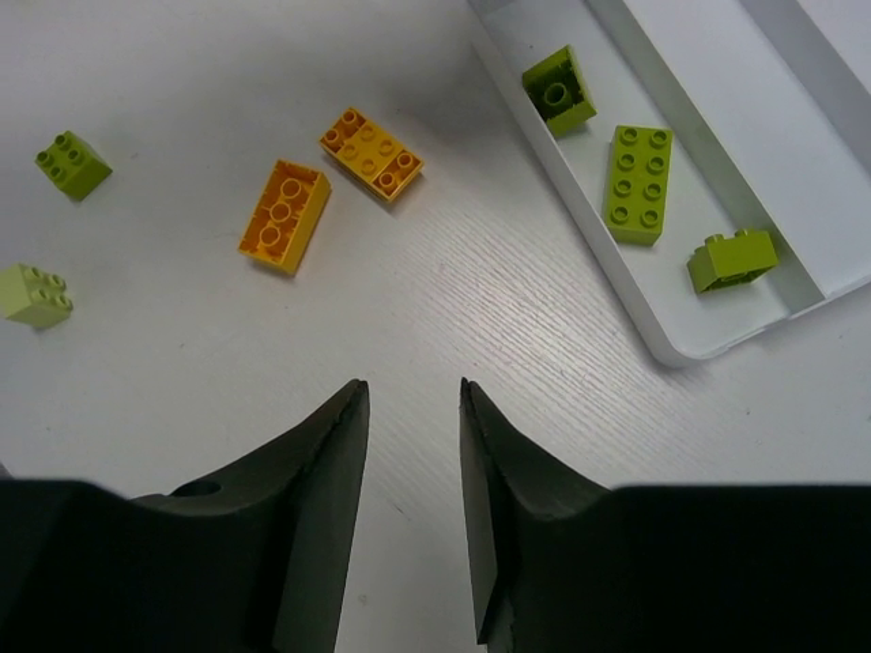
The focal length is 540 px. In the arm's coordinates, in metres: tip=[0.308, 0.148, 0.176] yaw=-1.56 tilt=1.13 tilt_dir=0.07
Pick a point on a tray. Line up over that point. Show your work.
Tray: at (762, 110)
Where the gripper would land: (458, 429)
Error right in the image ≈ 0.183 m
Error up in the image ≈ 0.188 m
Image right, in the arm's axes = (cos(yaw), sin(yaw)) = (cos(-1.56), sin(-1.56)) = (0.011, -1.000)
Image up, in the arm's axes = (-sin(yaw), cos(yaw)) = (1.000, 0.011)
Move = error right * image right + error up * image up = 0.183 * (0.011, -1.000) + 0.188 * (1.000, 0.011) = (0.190, -0.181) m
New position = tip + move = (0.308, 0.148) + (0.190, -0.181) = (0.498, -0.033) m
Length of the move = sqrt(0.190^2 + (-0.181)^2) = 0.262 m
Lined up to begin with (within 0.02 m)? 0.262 >= 0.02, so no
